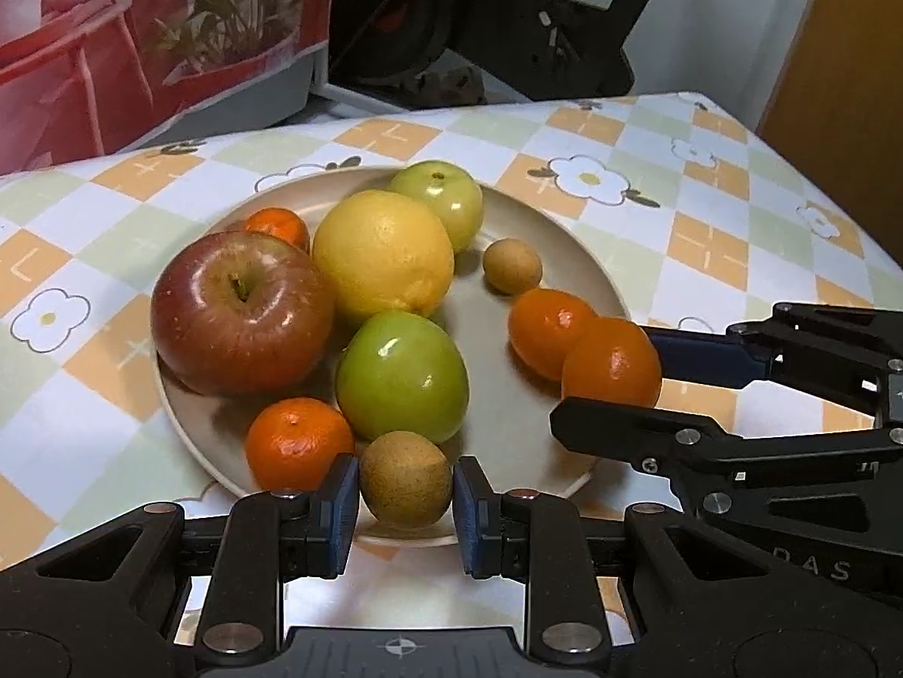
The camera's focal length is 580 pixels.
Please say whether the big red apple @ column 241, row 314 is too wide for gripper fingers that open to 0.1 m. True or false?
false

Horizontal direction for moving the big red apple @ column 241, row 314 to the lemon @ column 381, row 248? (left/right)
right

Getting the big red apple @ column 241, row 314 to the green apple @ column 403, row 376 means moving it which way on screen, right or left?
right

which direction does the shallow beige plate @ column 505, row 429 need to be dragged to reach the big red apple @ column 241, row 314, right or left?
left

If the robot picked up the lemon @ column 381, row 248 and carried it over to the shallow beige plate @ column 505, row 429, would it move up or down in the image?
down

